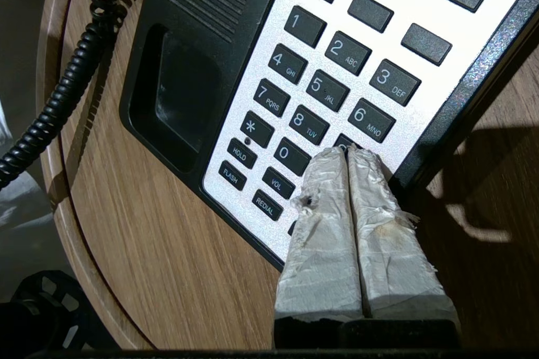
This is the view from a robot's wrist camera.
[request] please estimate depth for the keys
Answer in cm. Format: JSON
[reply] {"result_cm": 12.0}
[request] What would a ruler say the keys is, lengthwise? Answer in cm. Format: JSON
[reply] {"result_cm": 1.4}
